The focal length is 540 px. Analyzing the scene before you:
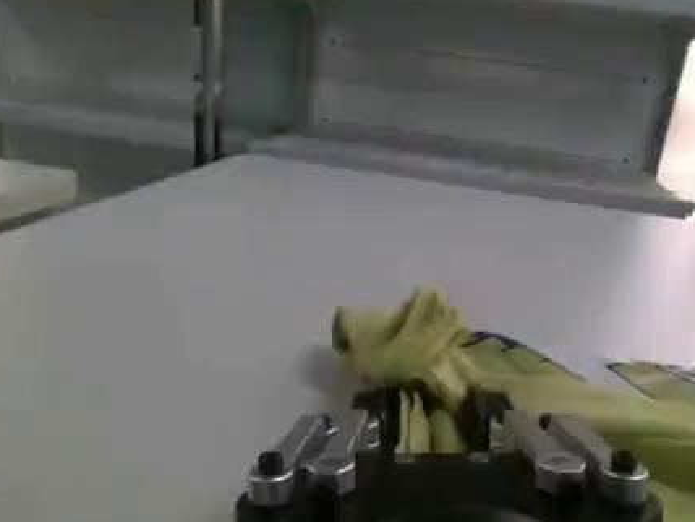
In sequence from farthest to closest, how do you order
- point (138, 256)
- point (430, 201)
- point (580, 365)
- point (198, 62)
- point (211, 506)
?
point (198, 62) > point (430, 201) > point (138, 256) > point (580, 365) > point (211, 506)

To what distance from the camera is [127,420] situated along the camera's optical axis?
0.209 metres

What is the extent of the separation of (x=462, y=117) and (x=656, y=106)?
47.4cm

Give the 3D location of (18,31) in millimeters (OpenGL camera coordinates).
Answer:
(-915, 641, -1600)

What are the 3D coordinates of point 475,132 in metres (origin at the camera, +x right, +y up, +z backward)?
(0.334, 0.334, -1.370)

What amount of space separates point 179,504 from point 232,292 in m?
0.161

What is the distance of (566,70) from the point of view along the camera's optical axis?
1271mm

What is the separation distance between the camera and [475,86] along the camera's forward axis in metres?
1.335

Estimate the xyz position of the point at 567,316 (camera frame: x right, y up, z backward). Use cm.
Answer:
(13.8, -3.5, -32.1)

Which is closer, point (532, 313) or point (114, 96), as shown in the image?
point (532, 313)

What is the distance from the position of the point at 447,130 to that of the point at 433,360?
125.6 cm

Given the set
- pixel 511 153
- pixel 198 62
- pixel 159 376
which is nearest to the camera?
pixel 159 376

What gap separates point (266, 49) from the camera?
4.545ft

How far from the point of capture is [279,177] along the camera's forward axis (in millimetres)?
601

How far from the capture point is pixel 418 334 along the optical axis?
0.734ft

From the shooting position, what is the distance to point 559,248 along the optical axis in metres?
0.446

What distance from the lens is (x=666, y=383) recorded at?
0.236 meters

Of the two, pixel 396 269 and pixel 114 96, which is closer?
pixel 396 269

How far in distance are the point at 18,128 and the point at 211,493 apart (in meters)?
1.799

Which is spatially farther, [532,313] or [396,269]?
[396,269]

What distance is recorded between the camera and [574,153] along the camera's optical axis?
4.346 ft

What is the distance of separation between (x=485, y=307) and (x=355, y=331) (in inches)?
4.74

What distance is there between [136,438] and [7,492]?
1.56 inches
